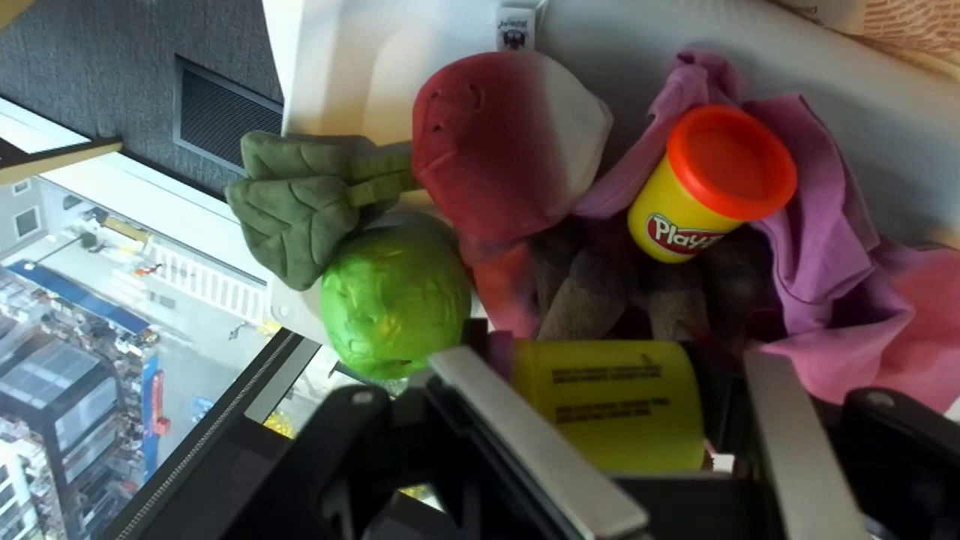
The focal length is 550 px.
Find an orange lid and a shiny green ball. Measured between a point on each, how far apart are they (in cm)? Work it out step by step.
Orange lid: pixel (730, 161), depth ≈ 21.0 cm
Shiny green ball: pixel (397, 301), depth ≈ 25.7 cm
Gap in the image plane ≈ 14.5 cm
Depth gap = 25.7 - 21.0 = 4.7 cm
Distance = sqrt(gap in the image plane^2 + depth gap^2) = sqrt(14.5^2 + 4.7^2) = 15.2 cm
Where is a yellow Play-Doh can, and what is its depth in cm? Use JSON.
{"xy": [607, 405], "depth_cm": 13.1}
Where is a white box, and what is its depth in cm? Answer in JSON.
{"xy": [646, 67], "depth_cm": 23.0}
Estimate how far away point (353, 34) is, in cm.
25.8
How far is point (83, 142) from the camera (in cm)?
143.2
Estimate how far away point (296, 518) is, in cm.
7.8
